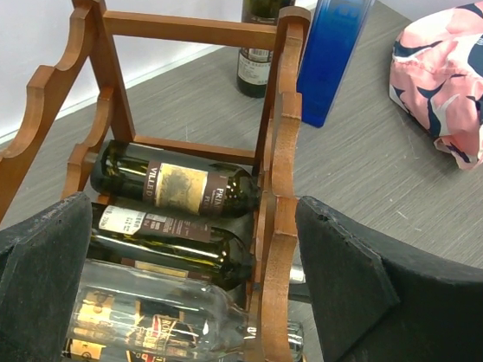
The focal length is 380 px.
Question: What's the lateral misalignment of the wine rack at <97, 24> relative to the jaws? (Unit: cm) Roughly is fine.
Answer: left 10

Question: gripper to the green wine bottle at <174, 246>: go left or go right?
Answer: left

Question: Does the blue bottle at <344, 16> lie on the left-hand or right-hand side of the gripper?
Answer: right

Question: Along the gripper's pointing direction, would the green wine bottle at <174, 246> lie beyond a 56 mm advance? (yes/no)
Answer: Yes

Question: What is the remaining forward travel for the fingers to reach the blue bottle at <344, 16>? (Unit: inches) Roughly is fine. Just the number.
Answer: 13

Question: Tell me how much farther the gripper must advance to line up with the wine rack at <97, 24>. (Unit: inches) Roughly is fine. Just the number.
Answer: 11

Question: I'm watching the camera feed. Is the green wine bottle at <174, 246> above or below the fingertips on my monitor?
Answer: Below

